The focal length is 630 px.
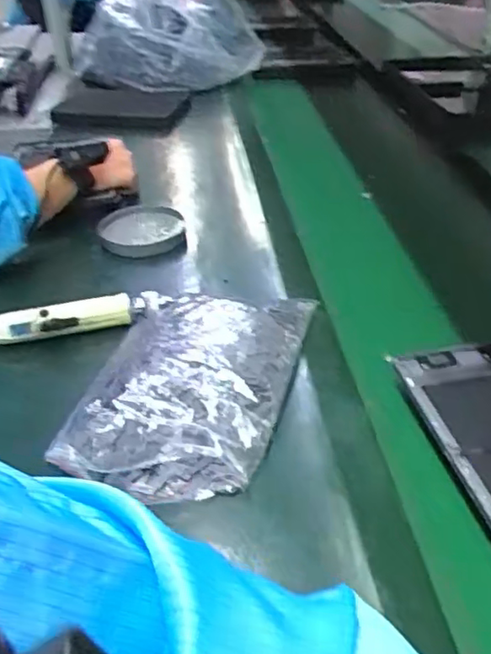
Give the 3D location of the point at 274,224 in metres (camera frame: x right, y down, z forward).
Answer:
(0.049, -0.174, 1.089)

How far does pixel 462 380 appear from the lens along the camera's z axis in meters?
0.583

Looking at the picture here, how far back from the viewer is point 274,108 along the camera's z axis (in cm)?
139.4

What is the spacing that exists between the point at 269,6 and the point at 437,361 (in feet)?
5.936

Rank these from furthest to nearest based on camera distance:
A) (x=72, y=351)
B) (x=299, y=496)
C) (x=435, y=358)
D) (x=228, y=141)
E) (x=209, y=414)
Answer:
(x=228, y=141) > (x=72, y=351) > (x=435, y=358) > (x=209, y=414) > (x=299, y=496)

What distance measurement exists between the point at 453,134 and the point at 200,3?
56.8 centimetres

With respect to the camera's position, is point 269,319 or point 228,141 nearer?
point 269,319

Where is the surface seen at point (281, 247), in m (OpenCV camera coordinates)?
(0.062, -0.135, 1.082)

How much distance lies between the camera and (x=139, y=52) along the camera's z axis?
4.205 ft

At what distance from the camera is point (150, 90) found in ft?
4.239

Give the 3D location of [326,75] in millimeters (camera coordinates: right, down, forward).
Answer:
(184, -569, 1467)

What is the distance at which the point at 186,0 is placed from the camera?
132.0 cm

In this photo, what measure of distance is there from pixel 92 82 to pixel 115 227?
1.975ft

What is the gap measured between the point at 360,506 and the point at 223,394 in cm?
15.4

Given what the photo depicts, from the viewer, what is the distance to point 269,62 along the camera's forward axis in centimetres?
146.4

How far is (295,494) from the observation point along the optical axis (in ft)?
1.604

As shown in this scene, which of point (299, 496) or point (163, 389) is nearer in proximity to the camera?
point (299, 496)

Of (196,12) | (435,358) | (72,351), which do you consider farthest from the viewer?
(196,12)

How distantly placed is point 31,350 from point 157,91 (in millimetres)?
787

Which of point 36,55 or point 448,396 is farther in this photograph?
point 36,55

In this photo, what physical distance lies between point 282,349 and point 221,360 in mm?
66

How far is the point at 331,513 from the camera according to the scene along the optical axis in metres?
0.480

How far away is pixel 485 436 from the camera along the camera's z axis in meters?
0.521
